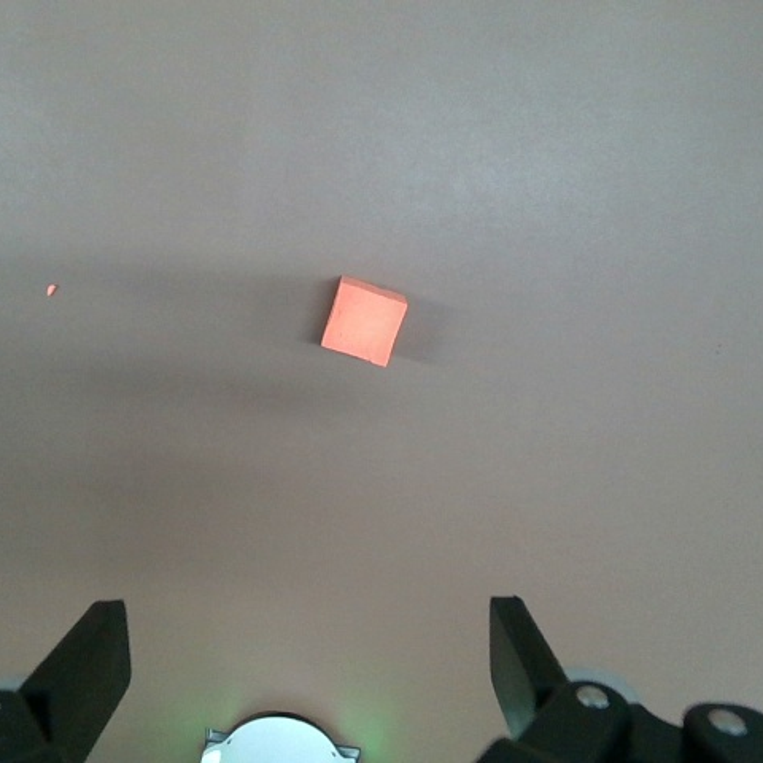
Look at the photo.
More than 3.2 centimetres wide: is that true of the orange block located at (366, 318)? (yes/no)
yes
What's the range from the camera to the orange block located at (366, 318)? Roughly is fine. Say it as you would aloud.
fifty-four centimetres
